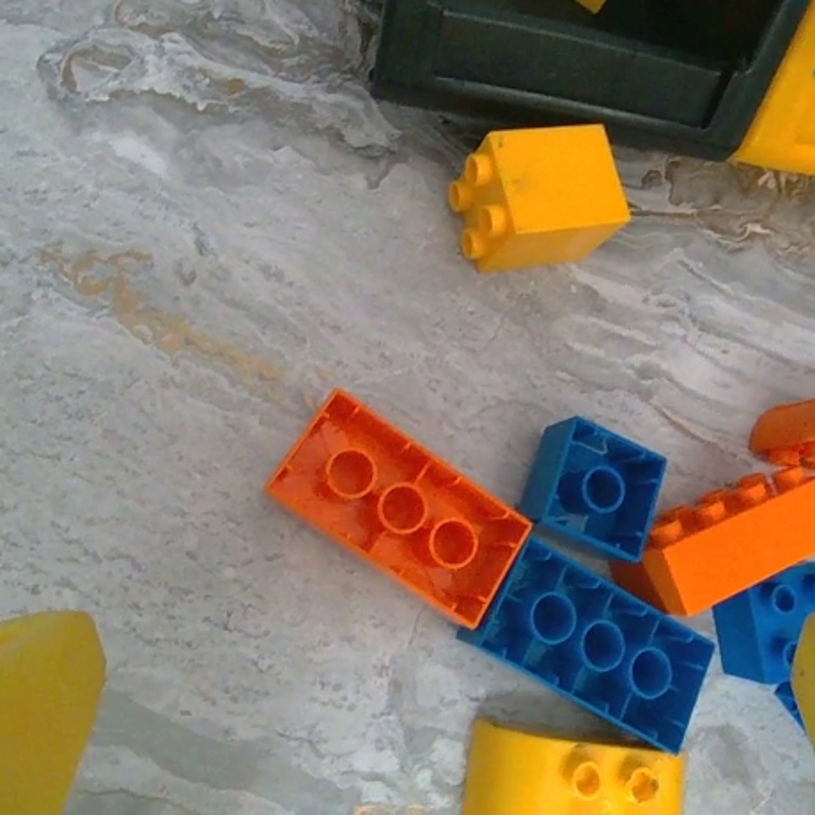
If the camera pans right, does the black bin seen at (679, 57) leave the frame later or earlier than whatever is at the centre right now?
later

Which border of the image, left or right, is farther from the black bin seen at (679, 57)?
left

